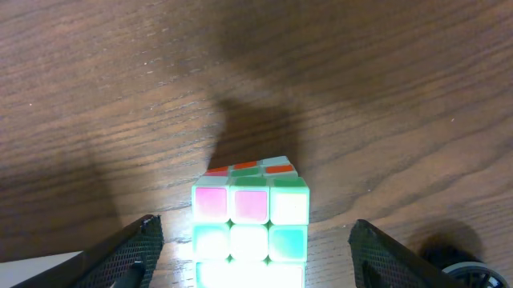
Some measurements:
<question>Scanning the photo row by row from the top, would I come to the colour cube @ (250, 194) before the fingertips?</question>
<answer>Yes.</answer>
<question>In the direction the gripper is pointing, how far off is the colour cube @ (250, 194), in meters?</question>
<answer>Around 0.029 m.</answer>
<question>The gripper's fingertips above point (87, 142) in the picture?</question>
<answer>No.</answer>
